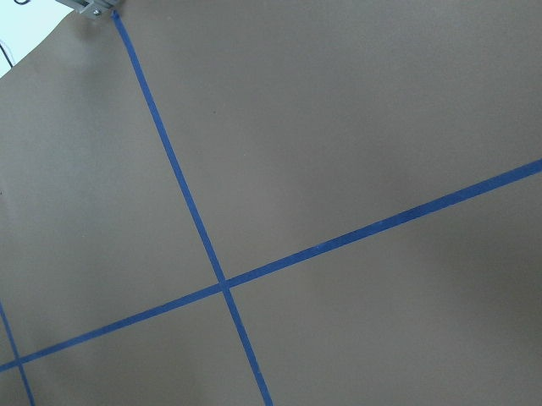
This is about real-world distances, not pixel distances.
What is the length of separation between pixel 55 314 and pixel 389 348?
0.465 m

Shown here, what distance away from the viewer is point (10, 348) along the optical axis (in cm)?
61.0

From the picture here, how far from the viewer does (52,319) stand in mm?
568

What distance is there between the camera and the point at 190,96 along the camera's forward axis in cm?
45.4

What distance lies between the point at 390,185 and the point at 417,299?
11.2cm

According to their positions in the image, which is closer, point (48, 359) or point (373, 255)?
point (373, 255)

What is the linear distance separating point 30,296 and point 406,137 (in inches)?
22.46

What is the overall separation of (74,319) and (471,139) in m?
0.545

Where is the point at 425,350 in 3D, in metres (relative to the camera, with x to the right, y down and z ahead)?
(0.147, 0.142, 0.372)

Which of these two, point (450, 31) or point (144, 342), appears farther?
point (144, 342)

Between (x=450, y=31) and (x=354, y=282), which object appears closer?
(x=450, y=31)

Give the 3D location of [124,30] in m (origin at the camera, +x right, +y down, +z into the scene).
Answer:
(-0.182, -0.212, 0.483)

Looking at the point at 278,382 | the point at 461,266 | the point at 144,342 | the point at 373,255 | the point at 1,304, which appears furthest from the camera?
the point at 1,304

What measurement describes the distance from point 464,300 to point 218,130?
30.5 centimetres

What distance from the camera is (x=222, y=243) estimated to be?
451 mm

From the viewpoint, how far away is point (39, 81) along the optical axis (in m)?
0.546

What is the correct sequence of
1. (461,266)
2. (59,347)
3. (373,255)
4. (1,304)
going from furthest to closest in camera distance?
(1,304)
(59,347)
(373,255)
(461,266)

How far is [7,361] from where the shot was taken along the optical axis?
2.018 ft

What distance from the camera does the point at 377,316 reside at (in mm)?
388

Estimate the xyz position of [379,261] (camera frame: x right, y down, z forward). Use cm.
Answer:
(10.7, 5.9, 38.4)

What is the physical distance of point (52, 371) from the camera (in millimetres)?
576

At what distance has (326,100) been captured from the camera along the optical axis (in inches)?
15.49

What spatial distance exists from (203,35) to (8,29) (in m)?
0.499
